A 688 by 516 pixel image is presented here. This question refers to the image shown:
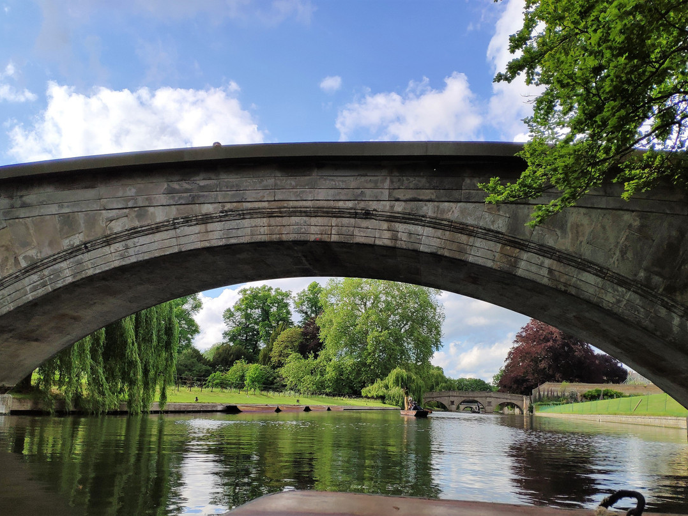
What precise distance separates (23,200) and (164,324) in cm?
885

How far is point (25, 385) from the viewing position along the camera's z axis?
16490 millimetres

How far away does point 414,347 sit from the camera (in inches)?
1522

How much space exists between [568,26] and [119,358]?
43.7 feet

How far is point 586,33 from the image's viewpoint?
15.6ft

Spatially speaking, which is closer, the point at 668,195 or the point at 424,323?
the point at 668,195

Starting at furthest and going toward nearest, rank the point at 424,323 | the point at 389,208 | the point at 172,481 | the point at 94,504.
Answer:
the point at 424,323
the point at 389,208
the point at 172,481
the point at 94,504

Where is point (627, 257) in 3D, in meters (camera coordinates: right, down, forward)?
(3.40, -0.01, 6.55)

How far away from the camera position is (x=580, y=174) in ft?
16.6

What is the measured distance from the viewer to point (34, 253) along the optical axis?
7846 millimetres

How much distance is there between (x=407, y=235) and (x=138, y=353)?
10.6 m

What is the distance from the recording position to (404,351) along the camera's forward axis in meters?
38.6

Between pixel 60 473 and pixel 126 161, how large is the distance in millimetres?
4049

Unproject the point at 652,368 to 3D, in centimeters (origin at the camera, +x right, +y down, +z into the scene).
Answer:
(431, 154, 764)

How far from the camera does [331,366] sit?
1580 inches

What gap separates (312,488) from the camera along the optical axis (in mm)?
5234

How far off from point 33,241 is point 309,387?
35.3 meters

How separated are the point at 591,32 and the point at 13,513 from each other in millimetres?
5973

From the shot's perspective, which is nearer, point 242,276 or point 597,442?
point 242,276

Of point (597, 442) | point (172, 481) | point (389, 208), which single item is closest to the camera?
point (172, 481)

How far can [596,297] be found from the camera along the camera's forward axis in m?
6.56

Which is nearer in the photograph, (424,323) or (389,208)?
(389,208)

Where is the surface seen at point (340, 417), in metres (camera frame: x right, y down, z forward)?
(-0.13, 6.55, 22.39)
